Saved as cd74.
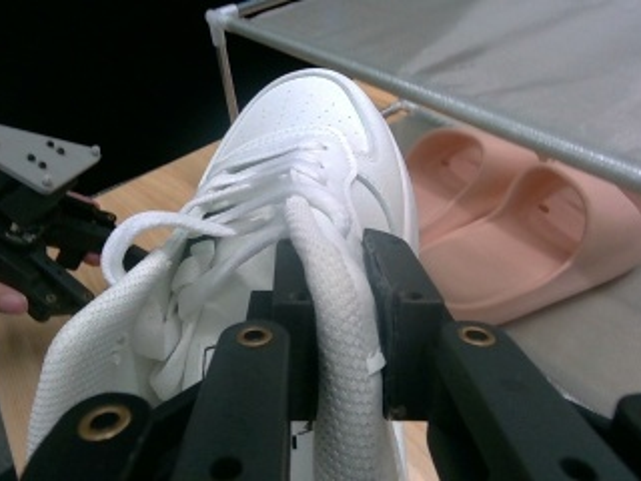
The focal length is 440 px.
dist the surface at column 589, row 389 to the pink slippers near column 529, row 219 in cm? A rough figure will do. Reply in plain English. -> distance from the surface at column 589, row 389 to the pink slippers near column 529, row 219 is roughly 15 centimeters
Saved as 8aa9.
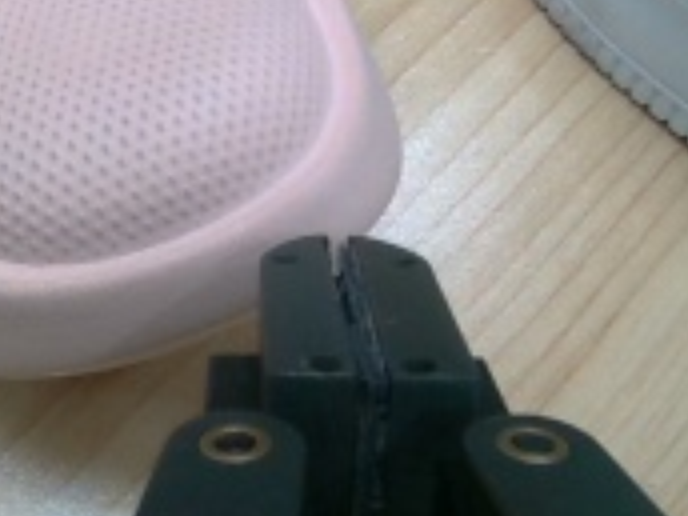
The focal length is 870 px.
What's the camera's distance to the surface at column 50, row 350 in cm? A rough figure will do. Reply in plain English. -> In camera coordinates, the surface at column 50, row 350 has a depth of 11 centimeters.
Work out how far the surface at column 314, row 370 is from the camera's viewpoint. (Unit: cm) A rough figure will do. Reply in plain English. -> The surface at column 314, row 370 appears at a camera distance of 8 centimeters.
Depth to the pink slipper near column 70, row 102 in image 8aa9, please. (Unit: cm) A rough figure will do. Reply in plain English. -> Along the camera's viewing axis, the pink slipper near column 70, row 102 in image 8aa9 is 11 centimeters out.
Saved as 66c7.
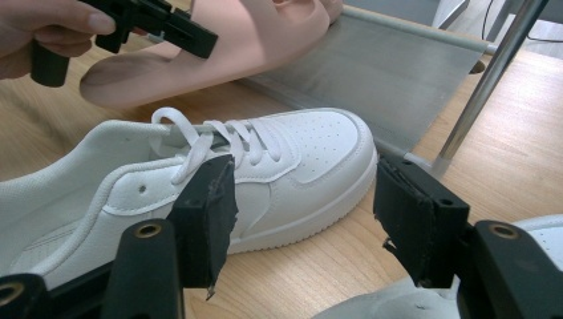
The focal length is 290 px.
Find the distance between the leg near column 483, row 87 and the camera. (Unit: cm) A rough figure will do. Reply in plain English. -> The depth of the leg near column 483, row 87 is 18 centimeters.
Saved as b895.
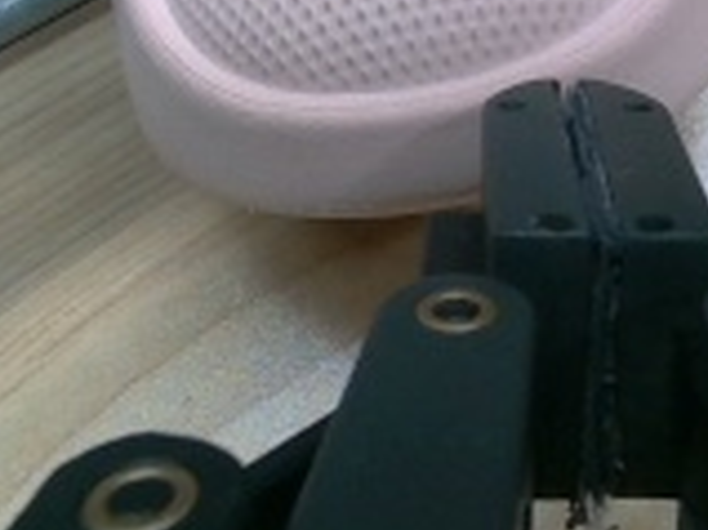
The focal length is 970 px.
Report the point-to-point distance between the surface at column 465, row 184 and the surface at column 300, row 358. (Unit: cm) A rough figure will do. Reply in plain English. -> The straight-line distance between the surface at column 465, row 184 and the surface at column 300, row 358 is 5 centimeters.
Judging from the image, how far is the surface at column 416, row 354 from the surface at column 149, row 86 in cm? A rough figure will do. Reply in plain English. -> The distance of the surface at column 416, row 354 from the surface at column 149, row 86 is about 6 centimeters.
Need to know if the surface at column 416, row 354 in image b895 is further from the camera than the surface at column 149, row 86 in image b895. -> no
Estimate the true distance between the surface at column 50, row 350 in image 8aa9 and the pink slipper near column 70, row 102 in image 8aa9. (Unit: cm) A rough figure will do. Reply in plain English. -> A straight line from the surface at column 50, row 350 in image 8aa9 to the pink slipper near column 70, row 102 in image 8aa9 would be 3 centimeters long.
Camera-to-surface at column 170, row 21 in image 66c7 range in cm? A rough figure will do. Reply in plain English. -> The surface at column 170, row 21 in image 66c7 sits 23 centimeters from the camera.
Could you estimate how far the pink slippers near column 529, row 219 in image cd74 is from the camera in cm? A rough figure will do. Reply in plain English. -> The distance between the lens and the pink slippers near column 529, row 219 in image cd74 is 40 centimeters.
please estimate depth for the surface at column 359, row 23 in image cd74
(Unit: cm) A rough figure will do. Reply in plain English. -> In camera coordinates, the surface at column 359, row 23 in image cd74 has a depth of 35 centimeters.
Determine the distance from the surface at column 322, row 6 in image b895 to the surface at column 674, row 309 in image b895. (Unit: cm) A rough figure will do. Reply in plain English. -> As the crow flies, the surface at column 322, row 6 in image b895 to the surface at column 674, row 309 in image b895 is 6 centimeters.
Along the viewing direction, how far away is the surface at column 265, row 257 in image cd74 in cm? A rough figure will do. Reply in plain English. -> The estimated depth of the surface at column 265, row 257 in image cd74 from the camera is 12 centimeters.
